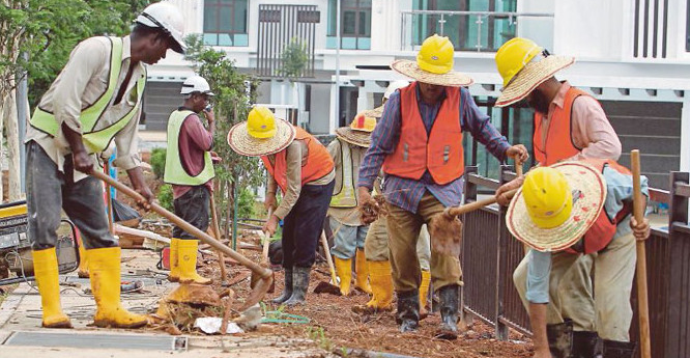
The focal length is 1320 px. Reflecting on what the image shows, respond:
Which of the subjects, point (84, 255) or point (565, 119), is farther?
point (84, 255)

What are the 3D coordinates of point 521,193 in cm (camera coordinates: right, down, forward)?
(89, 7, 664)

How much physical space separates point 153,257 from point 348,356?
7472mm

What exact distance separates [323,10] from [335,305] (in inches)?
1873

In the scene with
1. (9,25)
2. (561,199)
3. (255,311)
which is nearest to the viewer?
(561,199)

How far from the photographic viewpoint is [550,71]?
7251 mm

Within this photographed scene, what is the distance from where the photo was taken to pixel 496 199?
7.27 meters

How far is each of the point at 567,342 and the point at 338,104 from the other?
3981cm

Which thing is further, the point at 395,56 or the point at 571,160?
the point at 395,56

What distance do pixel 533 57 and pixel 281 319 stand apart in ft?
8.35

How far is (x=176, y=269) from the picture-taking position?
36.2 feet

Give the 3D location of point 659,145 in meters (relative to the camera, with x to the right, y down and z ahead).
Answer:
(6.88, -0.73, 29.00)

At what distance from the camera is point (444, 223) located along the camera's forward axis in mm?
8303

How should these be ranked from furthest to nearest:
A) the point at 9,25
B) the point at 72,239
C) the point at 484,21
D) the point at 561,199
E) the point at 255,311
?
1. the point at 484,21
2. the point at 9,25
3. the point at 72,239
4. the point at 255,311
5. the point at 561,199

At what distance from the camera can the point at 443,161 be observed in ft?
28.2

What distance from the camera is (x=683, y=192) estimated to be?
665 cm

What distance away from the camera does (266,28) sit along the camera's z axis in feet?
185

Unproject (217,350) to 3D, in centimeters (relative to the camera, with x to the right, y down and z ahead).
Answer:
(-70, 93, 722)

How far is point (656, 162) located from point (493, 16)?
4844mm

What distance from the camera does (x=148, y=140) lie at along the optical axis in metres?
44.9

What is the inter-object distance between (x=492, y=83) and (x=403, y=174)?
15.7 metres

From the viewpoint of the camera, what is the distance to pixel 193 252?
1101 centimetres
